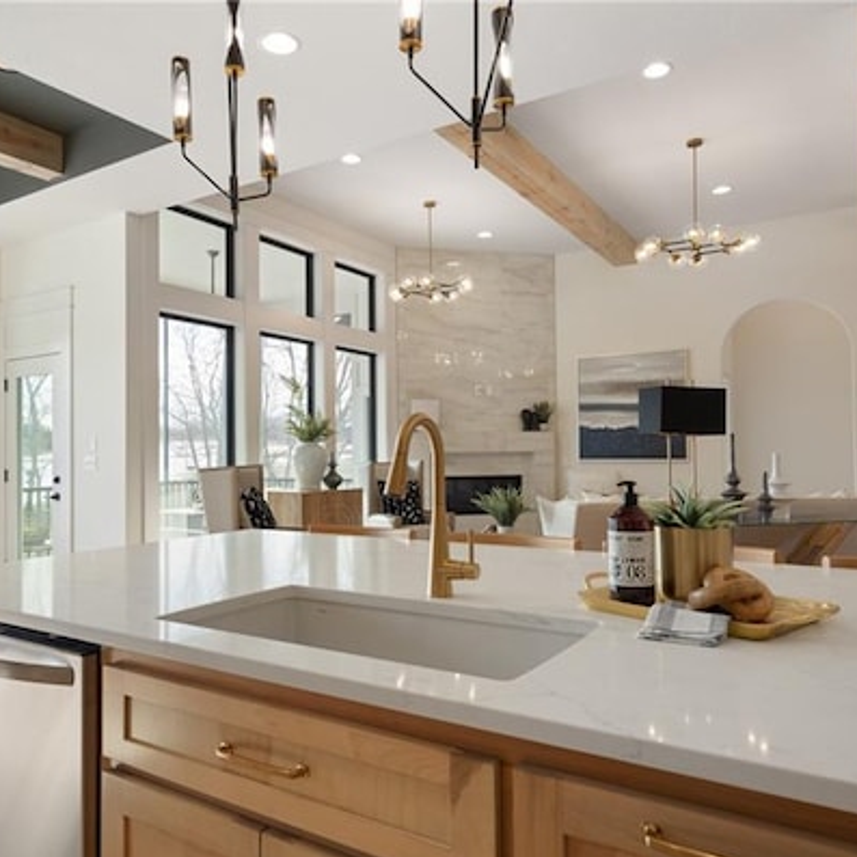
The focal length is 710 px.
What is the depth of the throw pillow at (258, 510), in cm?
517.2
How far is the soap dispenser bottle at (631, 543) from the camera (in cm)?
123.2
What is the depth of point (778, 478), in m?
4.105
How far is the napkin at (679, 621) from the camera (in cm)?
105.9
